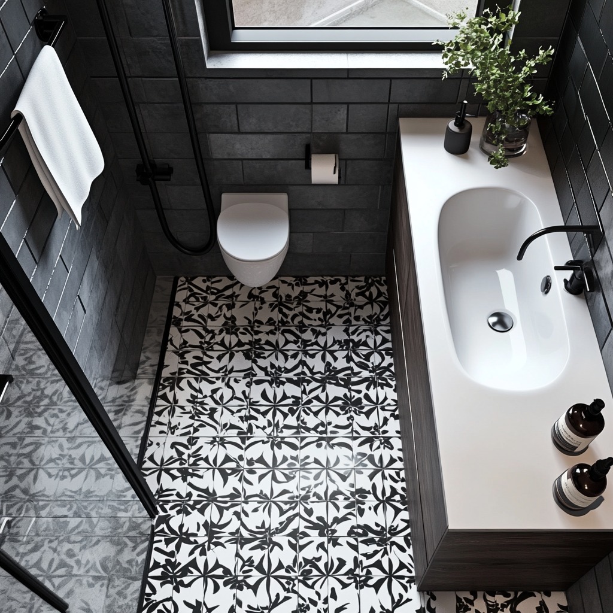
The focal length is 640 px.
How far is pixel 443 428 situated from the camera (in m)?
1.66

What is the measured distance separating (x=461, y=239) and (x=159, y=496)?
1.47 m

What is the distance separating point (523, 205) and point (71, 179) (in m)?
1.46

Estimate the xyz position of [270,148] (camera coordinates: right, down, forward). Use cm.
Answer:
(-14, -63, 252)

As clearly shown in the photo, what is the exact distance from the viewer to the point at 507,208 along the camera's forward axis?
7.29 feet

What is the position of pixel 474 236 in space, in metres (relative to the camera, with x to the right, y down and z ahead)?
(0.61, -0.25, 2.29)

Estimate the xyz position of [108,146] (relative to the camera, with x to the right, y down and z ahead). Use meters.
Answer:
(-0.76, -0.61, 2.43)

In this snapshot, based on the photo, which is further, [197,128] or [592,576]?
[197,128]

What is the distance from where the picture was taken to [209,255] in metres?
2.93

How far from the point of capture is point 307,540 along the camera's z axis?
7.43ft

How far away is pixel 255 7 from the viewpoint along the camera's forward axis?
2.32 m

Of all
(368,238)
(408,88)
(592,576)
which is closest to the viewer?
(592,576)

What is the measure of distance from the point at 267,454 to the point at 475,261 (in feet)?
3.52

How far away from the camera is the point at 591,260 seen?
6.09 feet

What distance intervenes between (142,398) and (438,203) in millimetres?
1396

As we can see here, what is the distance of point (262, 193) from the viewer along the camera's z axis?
8.78 ft

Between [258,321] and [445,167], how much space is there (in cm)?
109

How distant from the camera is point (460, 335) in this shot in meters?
2.02

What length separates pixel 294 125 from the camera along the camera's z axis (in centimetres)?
244

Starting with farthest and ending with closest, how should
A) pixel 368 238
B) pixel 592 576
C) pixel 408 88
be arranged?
pixel 368 238 > pixel 408 88 > pixel 592 576

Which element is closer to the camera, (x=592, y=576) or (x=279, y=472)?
(x=592, y=576)

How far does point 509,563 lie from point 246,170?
1.73 m
